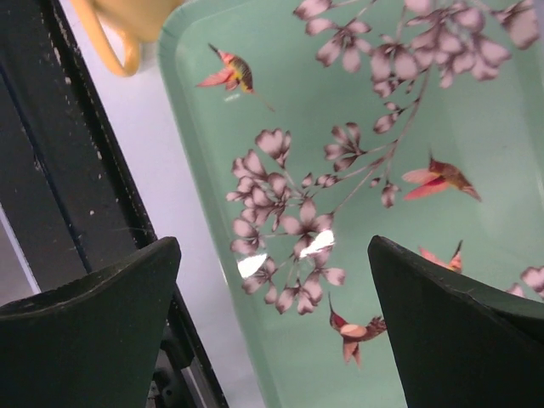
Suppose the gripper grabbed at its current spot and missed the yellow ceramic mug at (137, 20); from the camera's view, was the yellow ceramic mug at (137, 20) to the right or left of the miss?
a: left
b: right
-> a
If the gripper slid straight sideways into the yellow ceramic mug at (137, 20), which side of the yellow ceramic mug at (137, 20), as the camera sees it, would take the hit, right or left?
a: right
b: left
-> a
